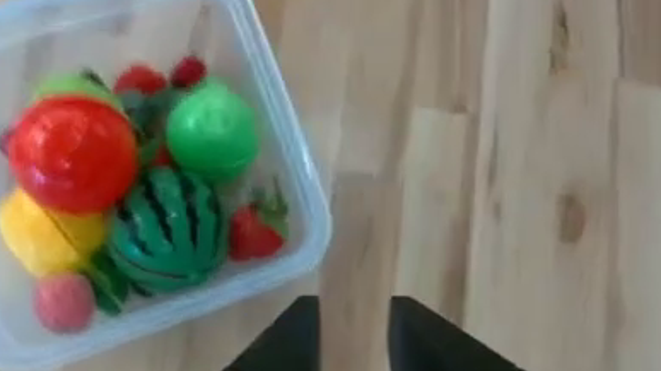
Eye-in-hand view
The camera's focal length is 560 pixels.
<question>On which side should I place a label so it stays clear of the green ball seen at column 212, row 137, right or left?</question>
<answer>Right.</answer>
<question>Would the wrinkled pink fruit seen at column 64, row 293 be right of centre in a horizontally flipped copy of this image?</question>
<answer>Yes.</answer>
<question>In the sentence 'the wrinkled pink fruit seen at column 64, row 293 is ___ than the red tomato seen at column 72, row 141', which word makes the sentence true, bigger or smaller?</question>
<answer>Smaller.</answer>
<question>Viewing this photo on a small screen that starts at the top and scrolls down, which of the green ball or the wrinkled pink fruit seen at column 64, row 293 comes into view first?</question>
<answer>The green ball.</answer>
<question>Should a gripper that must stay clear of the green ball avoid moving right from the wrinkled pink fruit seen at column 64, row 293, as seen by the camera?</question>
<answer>Yes.</answer>
